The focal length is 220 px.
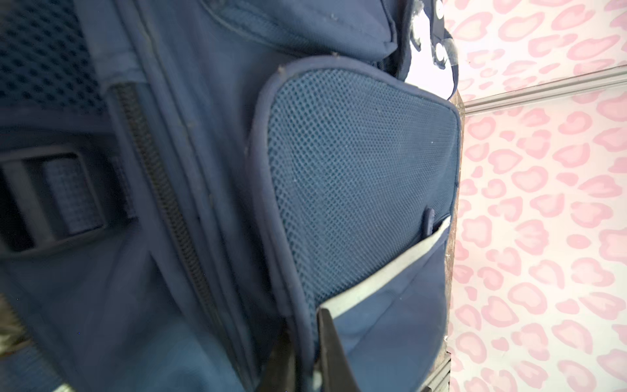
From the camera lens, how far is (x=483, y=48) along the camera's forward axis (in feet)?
1.757

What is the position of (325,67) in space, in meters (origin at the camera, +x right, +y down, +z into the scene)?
(0.007, -0.043, 0.079)

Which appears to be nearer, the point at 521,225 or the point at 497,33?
the point at 497,33

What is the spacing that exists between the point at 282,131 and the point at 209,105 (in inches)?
0.90

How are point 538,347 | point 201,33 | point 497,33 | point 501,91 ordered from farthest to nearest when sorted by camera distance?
point 501,91
point 538,347
point 497,33
point 201,33

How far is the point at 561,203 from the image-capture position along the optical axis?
57.1 cm

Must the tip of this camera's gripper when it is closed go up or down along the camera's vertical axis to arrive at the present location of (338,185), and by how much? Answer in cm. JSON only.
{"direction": "up", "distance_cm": 5.5}

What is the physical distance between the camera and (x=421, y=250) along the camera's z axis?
168 mm

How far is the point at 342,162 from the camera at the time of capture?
0.091 metres

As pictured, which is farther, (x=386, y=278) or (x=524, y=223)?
(x=524, y=223)

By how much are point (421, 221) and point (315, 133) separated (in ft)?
0.415

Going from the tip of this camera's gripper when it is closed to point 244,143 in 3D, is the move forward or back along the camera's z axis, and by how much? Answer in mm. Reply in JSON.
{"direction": "back", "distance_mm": 26}

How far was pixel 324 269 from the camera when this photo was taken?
0.091 metres

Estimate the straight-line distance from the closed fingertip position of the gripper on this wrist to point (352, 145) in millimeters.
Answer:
74

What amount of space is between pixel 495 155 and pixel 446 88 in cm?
66.5

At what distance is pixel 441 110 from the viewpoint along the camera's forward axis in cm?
17.8

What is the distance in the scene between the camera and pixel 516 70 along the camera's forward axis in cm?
58.0

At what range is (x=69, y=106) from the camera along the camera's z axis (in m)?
0.075

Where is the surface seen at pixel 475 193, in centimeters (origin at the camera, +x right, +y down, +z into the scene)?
(54.3, -0.7, 69.6)

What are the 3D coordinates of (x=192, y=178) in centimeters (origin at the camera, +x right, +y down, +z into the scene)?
(-3.3, -0.5, 6.5)

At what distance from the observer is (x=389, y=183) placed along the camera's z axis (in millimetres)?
123

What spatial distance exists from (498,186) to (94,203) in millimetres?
882

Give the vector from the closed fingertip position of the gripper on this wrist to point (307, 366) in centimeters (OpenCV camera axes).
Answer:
(0.2, 0.0, -2.4)

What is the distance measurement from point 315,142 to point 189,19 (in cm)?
4.9

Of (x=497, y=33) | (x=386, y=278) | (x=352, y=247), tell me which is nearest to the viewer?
(x=352, y=247)

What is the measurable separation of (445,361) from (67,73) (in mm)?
859

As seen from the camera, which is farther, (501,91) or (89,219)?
(501,91)
